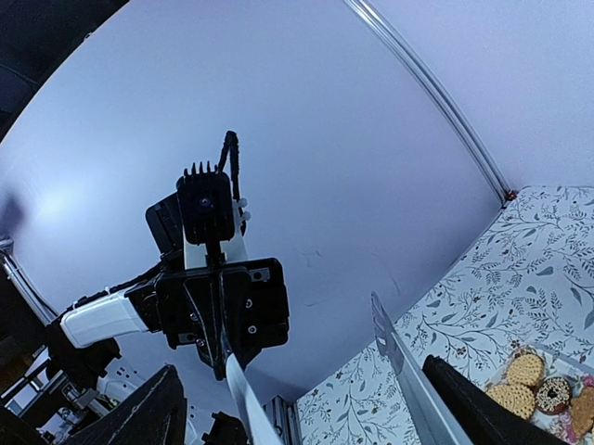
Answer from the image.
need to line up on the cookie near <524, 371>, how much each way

10.6 inches to the right; 7.7 inches down

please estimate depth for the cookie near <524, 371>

~11.0 inches

